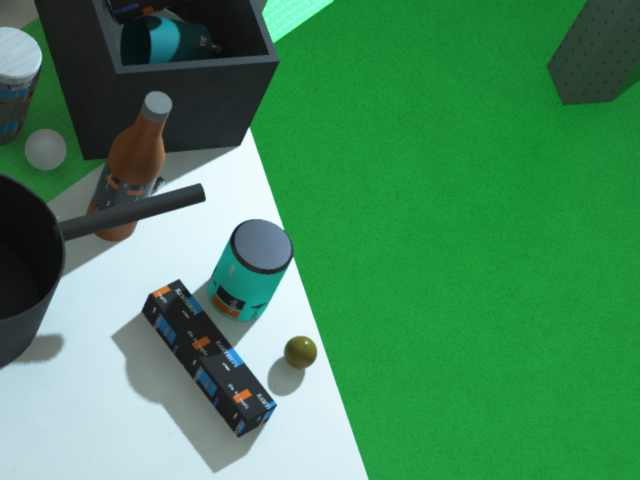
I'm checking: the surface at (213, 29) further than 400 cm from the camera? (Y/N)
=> N
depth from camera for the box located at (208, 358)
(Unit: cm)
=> 251
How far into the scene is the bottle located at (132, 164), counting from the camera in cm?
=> 249
